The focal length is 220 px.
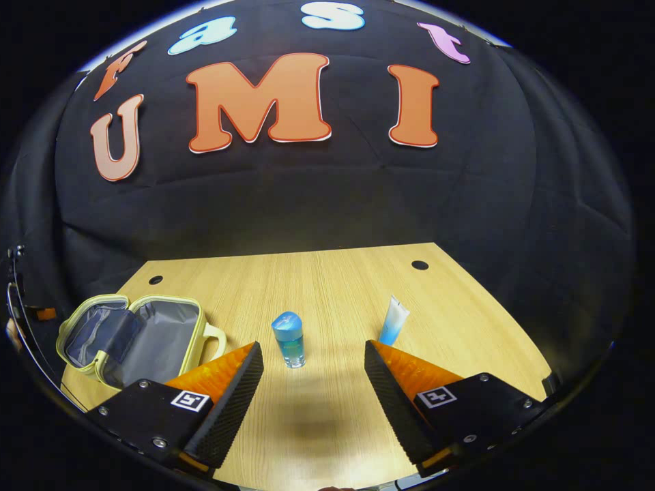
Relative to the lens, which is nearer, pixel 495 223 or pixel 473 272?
pixel 495 223

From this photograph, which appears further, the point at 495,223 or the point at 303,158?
the point at 495,223

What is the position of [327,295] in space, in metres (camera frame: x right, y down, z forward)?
(0.002, 0.138, 0.523)

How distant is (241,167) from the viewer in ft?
1.698

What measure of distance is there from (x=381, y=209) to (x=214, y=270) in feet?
1.850

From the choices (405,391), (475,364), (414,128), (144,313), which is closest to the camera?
(405,391)

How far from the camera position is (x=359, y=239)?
0.718 meters

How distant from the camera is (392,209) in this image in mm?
664

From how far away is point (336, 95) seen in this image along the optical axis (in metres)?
0.437

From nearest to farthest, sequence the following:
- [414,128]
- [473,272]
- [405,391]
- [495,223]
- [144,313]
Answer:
[405,391] → [144,313] → [414,128] → [495,223] → [473,272]

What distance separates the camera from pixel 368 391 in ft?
0.917

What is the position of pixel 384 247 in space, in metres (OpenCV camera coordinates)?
(0.199, 0.009, 0.749)

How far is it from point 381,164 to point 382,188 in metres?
0.085

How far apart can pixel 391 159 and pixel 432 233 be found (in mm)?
349

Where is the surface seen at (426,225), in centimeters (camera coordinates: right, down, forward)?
(34.8, -8.1, 71.7)

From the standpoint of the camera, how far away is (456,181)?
62.5 cm

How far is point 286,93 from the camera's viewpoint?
16.31 inches

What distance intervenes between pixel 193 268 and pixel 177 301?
255 millimetres

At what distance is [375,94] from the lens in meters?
0.444

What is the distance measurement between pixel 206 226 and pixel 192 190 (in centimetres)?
14.0

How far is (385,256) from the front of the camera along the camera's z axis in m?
0.693

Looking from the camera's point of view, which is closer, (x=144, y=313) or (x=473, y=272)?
(x=144, y=313)

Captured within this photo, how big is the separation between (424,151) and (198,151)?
0.636 m
